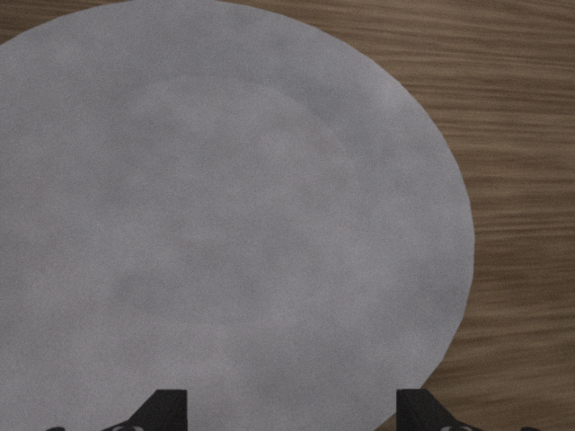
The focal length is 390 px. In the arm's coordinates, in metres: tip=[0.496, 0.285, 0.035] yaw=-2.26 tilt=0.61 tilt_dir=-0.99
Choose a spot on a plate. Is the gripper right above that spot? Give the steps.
Plate: at (218, 224)
Spot straight below the gripper: (272, 420)
Offset right in the image ≈ -0.025 m
Offset up in the image ≈ 0.081 m
Image right, in the arm's axes = (cos(yaw), sin(yaw)) = (cos(-2.26), sin(-2.26)) = (-0.636, -0.772)
Image up, in the arm's axes = (-sin(yaw), cos(yaw)) = (0.772, -0.636)
Move = offset right × image right + offset up × image up = -0.025 × (-0.636, -0.772) + 0.081 × (0.772, -0.636) = (0.078, -0.032) m
New position = tip + move = (0.496, 0.285) + (0.078, -0.032) = (0.574, 0.253) m
Length of the move = √(0.078² + (-0.032)²) = 0.084 m
Lined up (within 0.02 m)? 0.084 ≥ 0.02, so no
